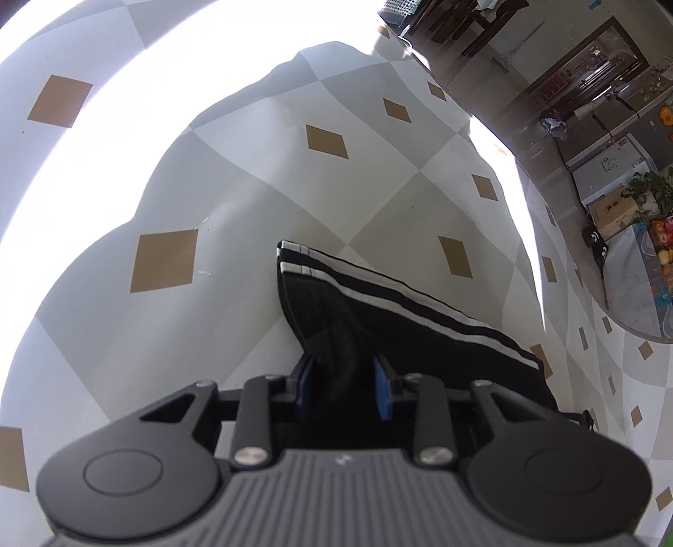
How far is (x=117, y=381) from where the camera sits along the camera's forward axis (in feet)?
0.440

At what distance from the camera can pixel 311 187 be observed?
234 mm

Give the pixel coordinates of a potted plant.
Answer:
[649,189]

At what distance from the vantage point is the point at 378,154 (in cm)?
31.4

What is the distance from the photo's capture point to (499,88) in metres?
2.304

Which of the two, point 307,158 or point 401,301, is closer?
point 401,301

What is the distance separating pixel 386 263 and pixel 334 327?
8.0 centimetres

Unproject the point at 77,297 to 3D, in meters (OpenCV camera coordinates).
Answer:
(-0.163, 0.004, 0.141)

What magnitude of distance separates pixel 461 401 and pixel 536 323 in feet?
1.049

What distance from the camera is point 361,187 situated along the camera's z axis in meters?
0.266

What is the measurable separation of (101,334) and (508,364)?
29.7cm

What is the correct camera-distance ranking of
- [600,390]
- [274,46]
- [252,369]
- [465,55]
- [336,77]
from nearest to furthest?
1. [252,369]
2. [274,46]
3. [336,77]
4. [600,390]
5. [465,55]

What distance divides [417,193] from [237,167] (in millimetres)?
184

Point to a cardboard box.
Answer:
(614, 212)

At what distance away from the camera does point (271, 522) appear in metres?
0.042

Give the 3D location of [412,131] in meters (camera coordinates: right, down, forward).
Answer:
(0.093, -0.216, 0.382)

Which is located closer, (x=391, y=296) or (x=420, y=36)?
(x=391, y=296)

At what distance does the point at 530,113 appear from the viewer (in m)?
2.436

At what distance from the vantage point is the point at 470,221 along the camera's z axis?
1.140 feet
